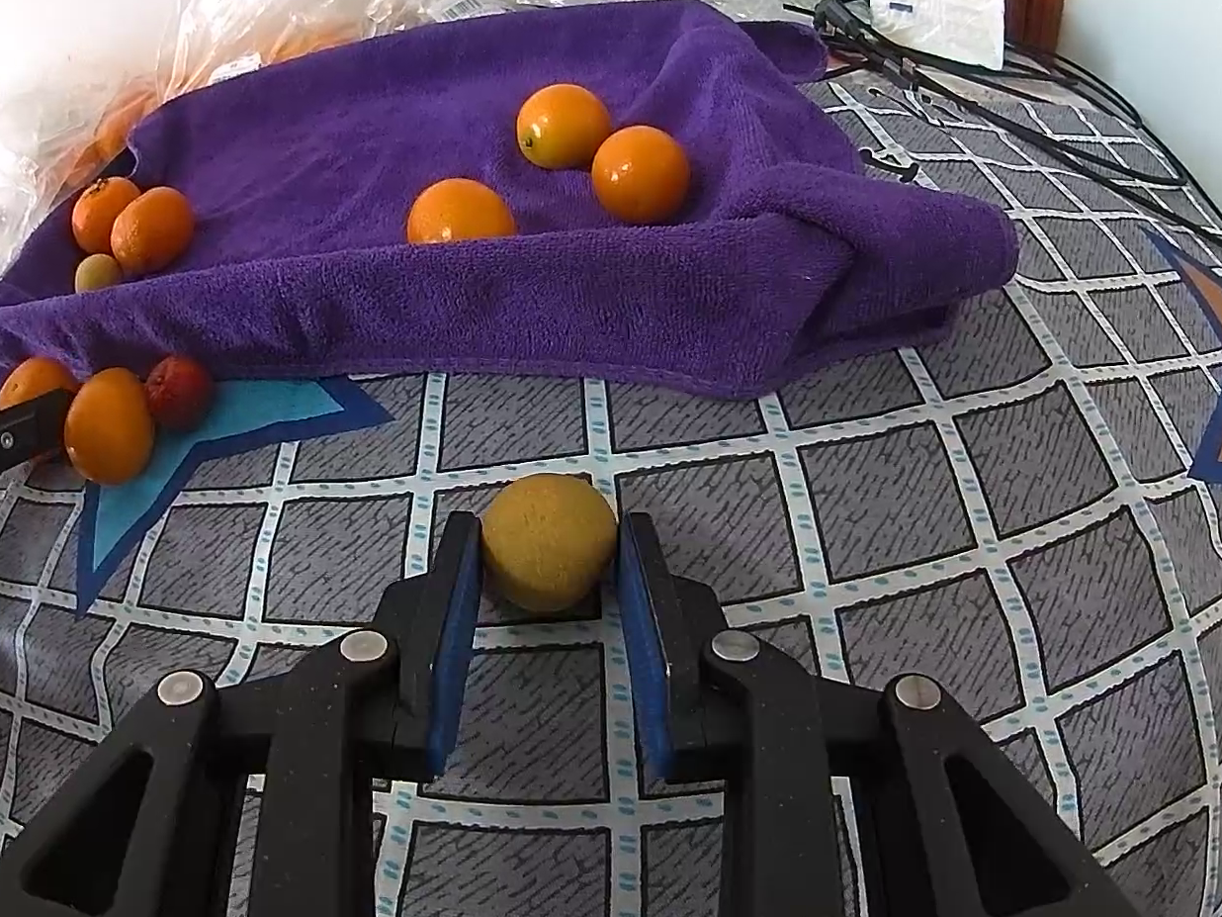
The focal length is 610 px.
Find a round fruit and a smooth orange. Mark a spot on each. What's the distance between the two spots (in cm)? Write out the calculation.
Round fruit: pixel (638, 168), depth ≈ 17.4 cm
Smooth orange: pixel (154, 230), depth ≈ 21.1 cm
Difference in the image plane ≈ 19.2 cm
Depth difference = 21.1 − 17.4 = 3.7 cm
Straight-line distance = √(difference in the image plane² + depth difference²) = √(19.2² + 3.7²) = 19.6 cm
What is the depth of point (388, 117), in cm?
28.1
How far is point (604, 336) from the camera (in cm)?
14.5
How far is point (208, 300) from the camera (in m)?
0.157
